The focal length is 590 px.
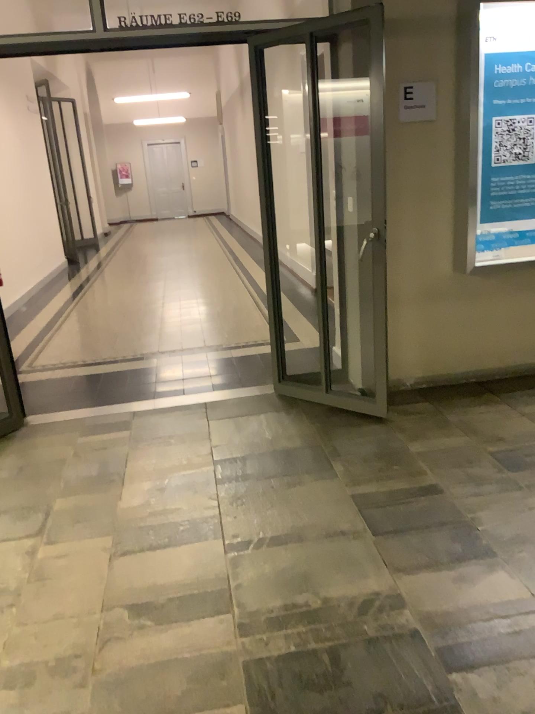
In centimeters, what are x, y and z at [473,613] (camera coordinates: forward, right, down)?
(196, 68, 87)

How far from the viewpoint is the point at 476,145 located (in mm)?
3402

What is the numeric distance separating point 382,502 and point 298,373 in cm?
156

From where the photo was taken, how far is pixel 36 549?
248cm

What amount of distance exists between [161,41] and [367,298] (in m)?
1.85

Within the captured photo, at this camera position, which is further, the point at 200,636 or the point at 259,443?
the point at 259,443

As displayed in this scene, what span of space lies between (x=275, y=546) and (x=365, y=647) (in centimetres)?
61

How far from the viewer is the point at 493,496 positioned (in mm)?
2598

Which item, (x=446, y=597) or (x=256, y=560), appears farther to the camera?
(x=256, y=560)

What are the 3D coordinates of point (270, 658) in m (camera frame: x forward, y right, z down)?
(1.84, 0.01, 0.96)

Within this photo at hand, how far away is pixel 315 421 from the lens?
138 inches

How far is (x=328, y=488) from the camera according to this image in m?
2.78

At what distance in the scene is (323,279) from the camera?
343 centimetres

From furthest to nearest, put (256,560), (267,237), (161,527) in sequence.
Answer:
(267,237) → (161,527) → (256,560)

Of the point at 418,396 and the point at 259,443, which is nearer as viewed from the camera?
the point at 259,443

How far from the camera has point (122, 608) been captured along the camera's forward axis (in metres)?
2.10

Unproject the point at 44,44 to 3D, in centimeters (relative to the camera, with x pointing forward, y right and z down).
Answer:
(321, -120, -164)

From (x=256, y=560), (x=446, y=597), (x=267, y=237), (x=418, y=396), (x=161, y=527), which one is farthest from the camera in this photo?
(x=418, y=396)

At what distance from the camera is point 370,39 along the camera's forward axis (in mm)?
2857

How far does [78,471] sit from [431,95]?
9.25ft

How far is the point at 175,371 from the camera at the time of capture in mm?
4535

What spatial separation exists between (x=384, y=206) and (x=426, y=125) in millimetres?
497

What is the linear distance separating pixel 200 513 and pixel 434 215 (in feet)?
7.16
